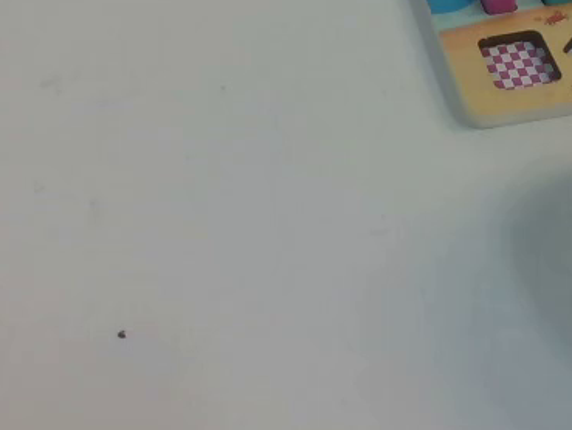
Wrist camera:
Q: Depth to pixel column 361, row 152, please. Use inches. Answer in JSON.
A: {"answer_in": 13.2}
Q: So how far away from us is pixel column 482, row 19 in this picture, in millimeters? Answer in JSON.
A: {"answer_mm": 376}
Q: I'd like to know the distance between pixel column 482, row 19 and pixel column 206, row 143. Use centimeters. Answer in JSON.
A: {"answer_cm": 12.3}
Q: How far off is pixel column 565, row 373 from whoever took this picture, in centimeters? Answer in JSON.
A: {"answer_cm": 25.5}
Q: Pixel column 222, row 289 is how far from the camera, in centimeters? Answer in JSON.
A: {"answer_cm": 30.0}
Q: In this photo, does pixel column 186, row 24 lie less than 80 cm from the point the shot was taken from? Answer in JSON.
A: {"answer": true}
